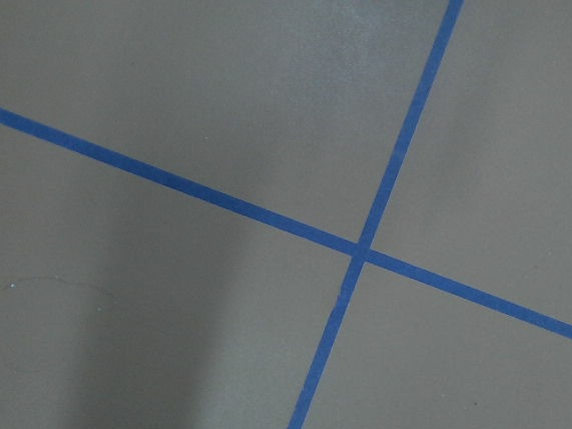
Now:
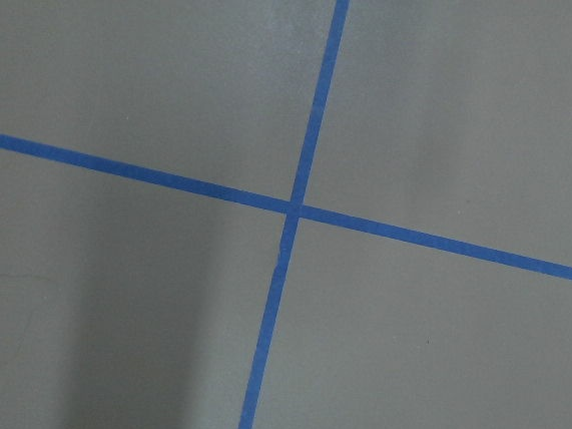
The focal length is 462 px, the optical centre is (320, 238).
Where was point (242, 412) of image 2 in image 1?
out of view
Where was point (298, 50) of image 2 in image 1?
[387, 90]
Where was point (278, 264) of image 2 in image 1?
[337, 305]
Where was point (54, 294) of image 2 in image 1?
[109, 307]
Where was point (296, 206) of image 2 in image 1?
[363, 250]
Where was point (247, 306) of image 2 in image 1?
[300, 344]
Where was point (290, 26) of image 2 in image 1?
[383, 64]
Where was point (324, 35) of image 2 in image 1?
[416, 78]
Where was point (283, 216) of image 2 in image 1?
[349, 257]
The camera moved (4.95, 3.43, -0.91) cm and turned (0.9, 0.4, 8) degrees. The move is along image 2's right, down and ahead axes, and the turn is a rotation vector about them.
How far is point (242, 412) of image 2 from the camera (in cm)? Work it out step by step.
Match in image 1: out of view, so can't triangulate
Estimated depth ~ 35.2 cm
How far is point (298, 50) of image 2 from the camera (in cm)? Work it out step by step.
Match in image 1: (387, 90)
Lens distortion: small
Corrected for the turn = (387, 90) rotated by (-0.9, -0.4, -8) degrees = (363, 90)
Parallax in x = 363 - 298 = 65 px
Pixels from centre = 363 - 320 = 43 px
Depth = (focal length * move right - pixels from centre * move ahead) / parallax = (462 * 4.95 - 43 * (-0.91)) / 65 = (2286.9 - (-39.13)) / 65 = 2326.03 / 65 = 35.8 cm
